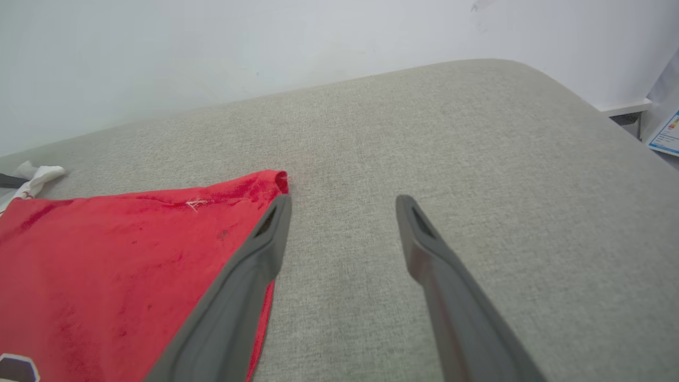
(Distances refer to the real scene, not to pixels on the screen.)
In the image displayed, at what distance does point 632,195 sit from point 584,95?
2.027ft

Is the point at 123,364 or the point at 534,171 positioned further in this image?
the point at 534,171

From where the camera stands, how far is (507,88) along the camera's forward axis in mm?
292

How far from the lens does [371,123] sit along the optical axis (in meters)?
0.268

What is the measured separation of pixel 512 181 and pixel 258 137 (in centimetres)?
23.9

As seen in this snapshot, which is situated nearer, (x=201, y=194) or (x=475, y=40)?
(x=201, y=194)

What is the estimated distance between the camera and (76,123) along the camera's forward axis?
55.6cm

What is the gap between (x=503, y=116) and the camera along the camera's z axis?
254 millimetres

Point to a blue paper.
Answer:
(669, 133)

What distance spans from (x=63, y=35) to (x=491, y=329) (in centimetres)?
71.6

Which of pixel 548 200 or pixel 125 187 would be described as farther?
pixel 125 187

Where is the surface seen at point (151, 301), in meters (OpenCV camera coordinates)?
(-0.122, 0.072, 0.168)

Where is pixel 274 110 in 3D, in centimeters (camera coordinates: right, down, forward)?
(-8.1, -10.0, 32.6)

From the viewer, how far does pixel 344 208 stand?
0.651ft

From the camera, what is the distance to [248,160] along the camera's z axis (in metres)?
0.253

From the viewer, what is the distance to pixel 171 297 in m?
0.167

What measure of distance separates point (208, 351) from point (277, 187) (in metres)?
0.157

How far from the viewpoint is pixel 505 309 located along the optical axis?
143 mm
